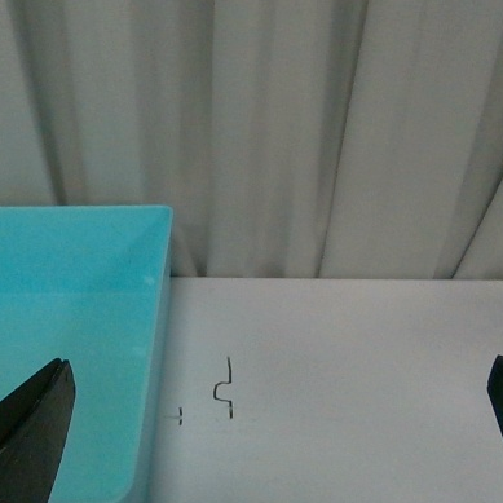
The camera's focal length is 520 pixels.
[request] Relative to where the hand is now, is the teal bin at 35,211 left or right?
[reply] left
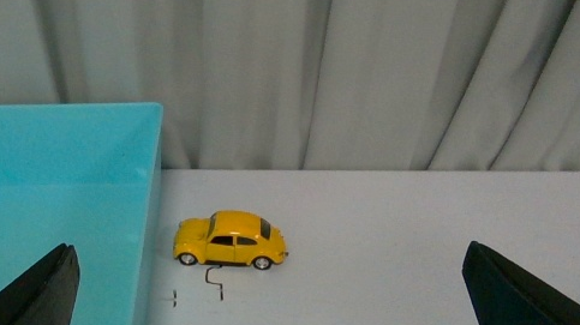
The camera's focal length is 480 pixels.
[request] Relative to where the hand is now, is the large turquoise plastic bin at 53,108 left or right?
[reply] left
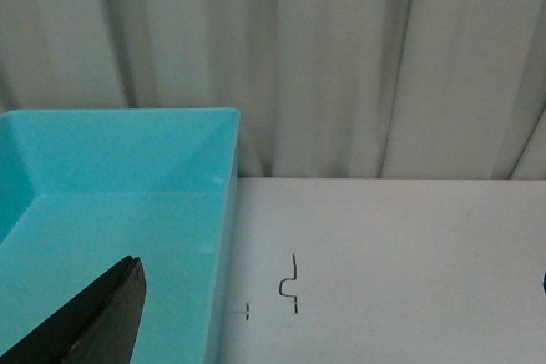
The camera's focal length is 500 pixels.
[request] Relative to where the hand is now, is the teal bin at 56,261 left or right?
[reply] left
